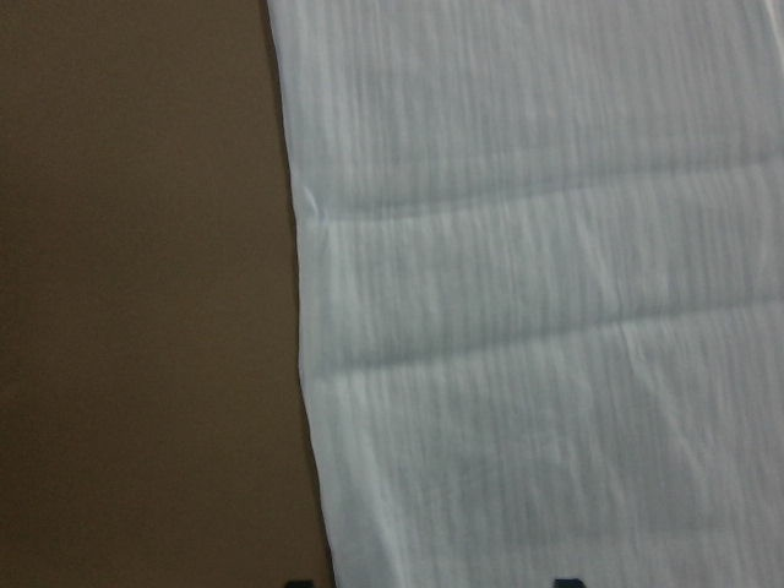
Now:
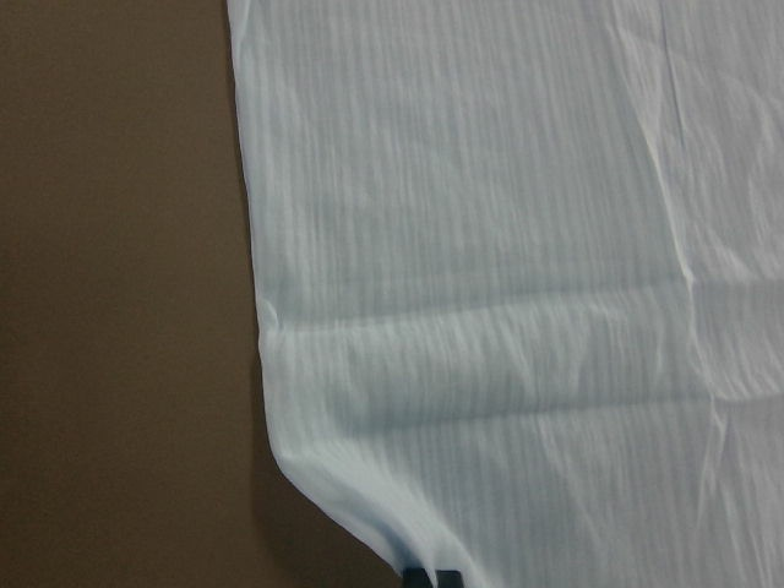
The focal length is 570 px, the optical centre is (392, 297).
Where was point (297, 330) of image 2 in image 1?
[339, 218]
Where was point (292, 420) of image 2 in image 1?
[335, 322]
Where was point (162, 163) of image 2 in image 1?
[174, 21]
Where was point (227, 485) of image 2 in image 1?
[262, 394]
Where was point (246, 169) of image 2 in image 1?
[274, 27]
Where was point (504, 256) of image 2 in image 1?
[583, 131]
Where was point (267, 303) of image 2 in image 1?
[304, 187]
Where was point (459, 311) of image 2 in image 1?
[529, 196]
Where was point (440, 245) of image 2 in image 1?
[507, 117]
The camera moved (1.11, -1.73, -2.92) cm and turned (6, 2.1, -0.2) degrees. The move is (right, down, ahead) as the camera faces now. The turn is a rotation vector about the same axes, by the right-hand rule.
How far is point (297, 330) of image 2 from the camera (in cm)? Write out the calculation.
In image 1: (339, 218)
Lens distortion: small
Corrected for the turn = (339, 218) rotated by (-6, -2.1, 0.2) degrees = (319, 278)
Parallax in y = 278 - 330 = -52 px
Pixels from centre = 278 - 297 = -19 px
Depth = (focal length * move down - pixels from centre * move ahead) / parallax = (570 * (-1.73) - (-19) * (-2.92)) / (-52) = (-986.1 - 55.48) / (-52) = -1041.58 / (-52) = 20.0 cm
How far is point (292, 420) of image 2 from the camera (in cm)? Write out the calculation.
In image 1: (335, 322)
Lens distortion: small
Corrected for the turn = (335, 322) rotated by (-6, -2.1, 0.2) degrees = (313, 382)
Parallax in y = 382 - 420 = -38 px
Pixels from centre = 382 - 297 = 85 px
Depth = (focal length * move down - pixels from centre * move ahead) / parallax = (570 * (-1.73) - 85 * (-2.92)) / (-38) = (-986.1 - (-248.2)) / (-38) = -737.9 / (-38) = 19.4 cm
